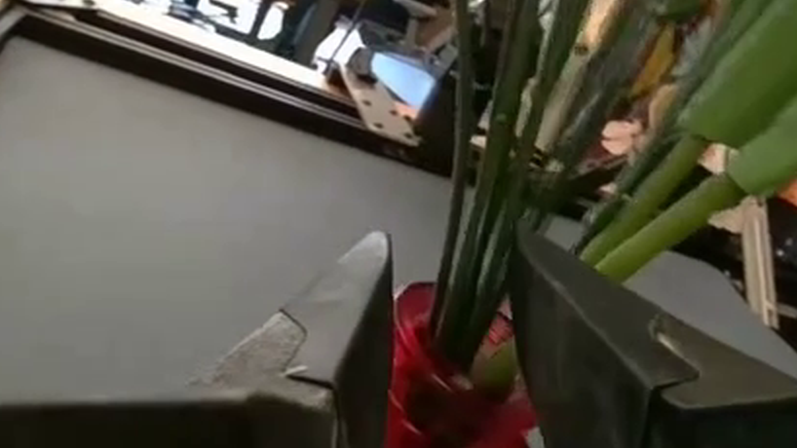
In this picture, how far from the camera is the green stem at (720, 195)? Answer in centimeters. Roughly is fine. 10
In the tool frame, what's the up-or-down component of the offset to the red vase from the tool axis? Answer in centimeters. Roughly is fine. 3 down
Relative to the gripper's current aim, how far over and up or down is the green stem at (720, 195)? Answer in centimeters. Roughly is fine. 4 to the right, 2 up
